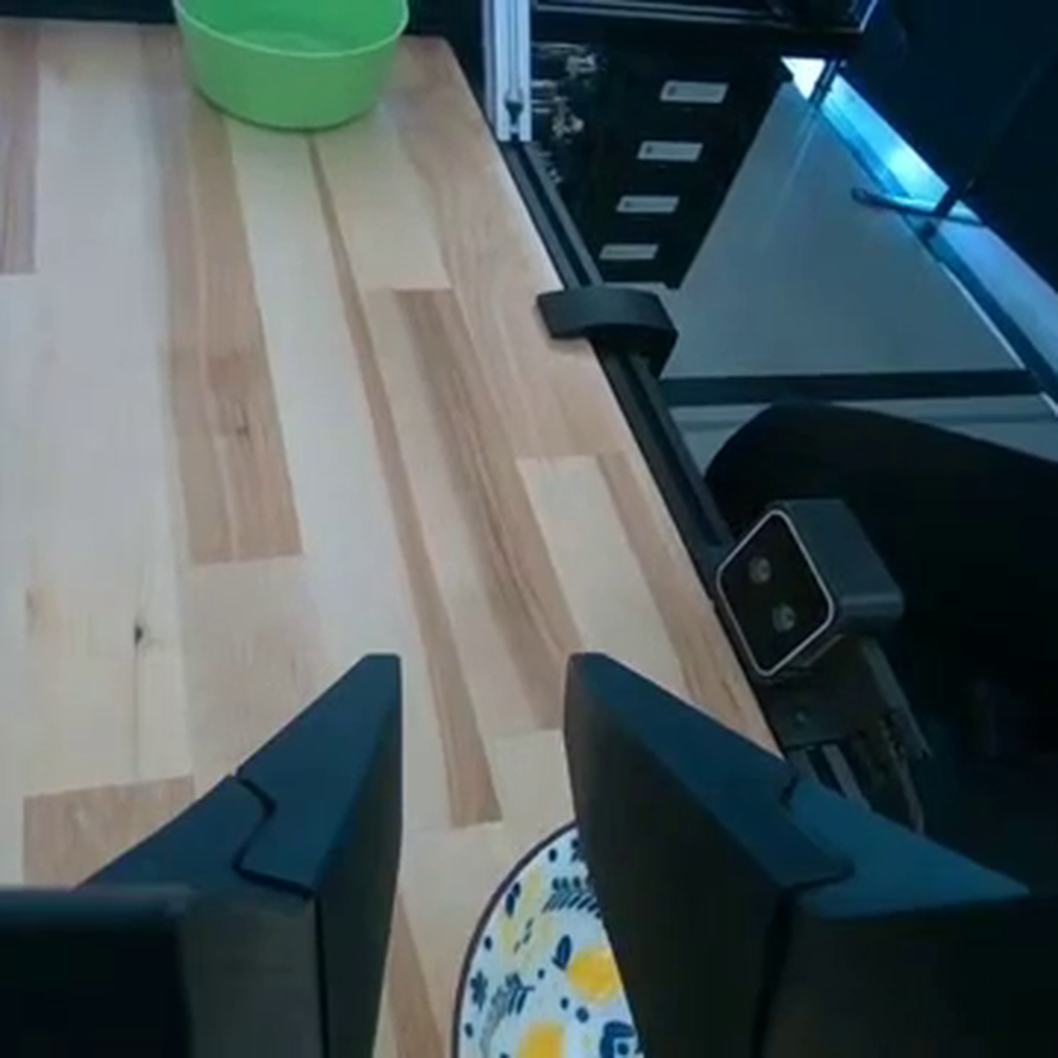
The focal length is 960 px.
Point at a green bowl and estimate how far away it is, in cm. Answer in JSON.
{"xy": [289, 57], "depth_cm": 44.7}
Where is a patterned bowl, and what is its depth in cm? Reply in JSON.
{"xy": [545, 1009], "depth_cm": 23.2}
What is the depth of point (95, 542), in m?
0.316
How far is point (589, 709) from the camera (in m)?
0.095
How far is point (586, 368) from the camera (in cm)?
40.7
